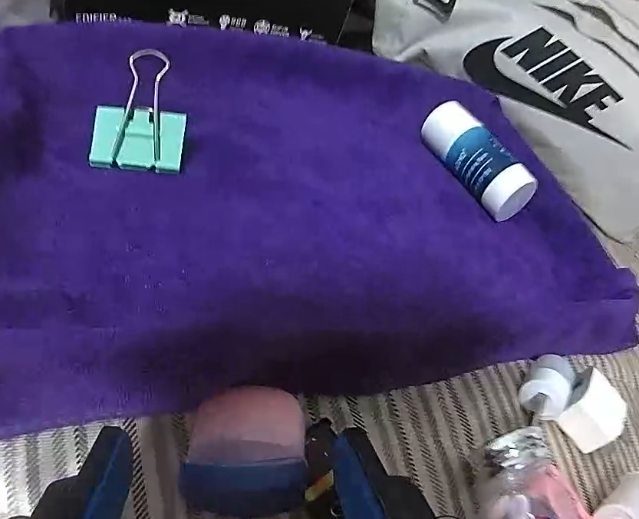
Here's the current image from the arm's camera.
[request] Say which is nearer to the lens: point (294, 71) or point (435, 61).
[reply] point (294, 71)
[request] Say which is nearer to the lens: point (314, 494) or point (561, 67).
[reply] point (314, 494)
[request] Say which is nearer to the lens: point (375, 417) or point (406, 57).
[reply] point (375, 417)
[request] How far into the scene is point (272, 4), counting from the camera? Measure in m.
[reply] about 0.311 metres
[request] Point (314, 494) to point (375, 417), how far? Measure in m.
[reply] about 0.042 metres
